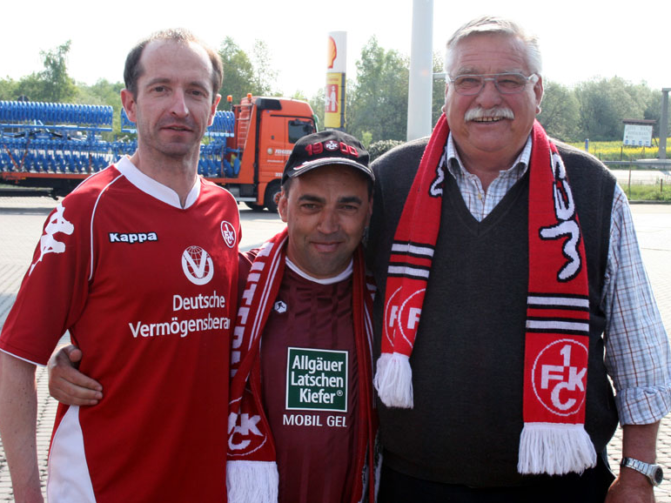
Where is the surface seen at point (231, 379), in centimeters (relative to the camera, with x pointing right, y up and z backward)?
(-38, -47, -244)

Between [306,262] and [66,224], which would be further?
[306,262]

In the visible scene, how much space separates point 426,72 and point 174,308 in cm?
1262

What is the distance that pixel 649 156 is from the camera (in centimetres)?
5948

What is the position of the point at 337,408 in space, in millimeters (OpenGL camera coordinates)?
(6, -576, -2465)

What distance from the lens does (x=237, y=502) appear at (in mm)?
2346

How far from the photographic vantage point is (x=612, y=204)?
237cm

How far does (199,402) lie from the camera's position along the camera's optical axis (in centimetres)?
229

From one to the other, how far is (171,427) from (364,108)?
197 ft

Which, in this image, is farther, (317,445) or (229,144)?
(229,144)

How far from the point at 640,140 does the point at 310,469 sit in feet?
104

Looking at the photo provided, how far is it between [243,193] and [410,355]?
725 inches

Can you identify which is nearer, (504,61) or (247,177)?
(504,61)

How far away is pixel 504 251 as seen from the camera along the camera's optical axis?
2330 mm

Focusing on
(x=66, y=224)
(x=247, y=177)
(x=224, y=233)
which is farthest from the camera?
(x=247, y=177)

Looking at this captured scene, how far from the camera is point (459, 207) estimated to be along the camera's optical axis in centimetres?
241

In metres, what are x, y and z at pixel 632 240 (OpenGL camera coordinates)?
(1.03, 0.04, -2.35)

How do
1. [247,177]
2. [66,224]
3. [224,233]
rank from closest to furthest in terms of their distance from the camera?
1. [66,224]
2. [224,233]
3. [247,177]

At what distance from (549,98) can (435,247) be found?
65392mm

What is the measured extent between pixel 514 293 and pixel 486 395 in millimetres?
362

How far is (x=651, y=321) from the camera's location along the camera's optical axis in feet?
7.69

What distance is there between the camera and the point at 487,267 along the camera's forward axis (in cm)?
232

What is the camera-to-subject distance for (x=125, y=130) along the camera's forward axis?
18.8 m
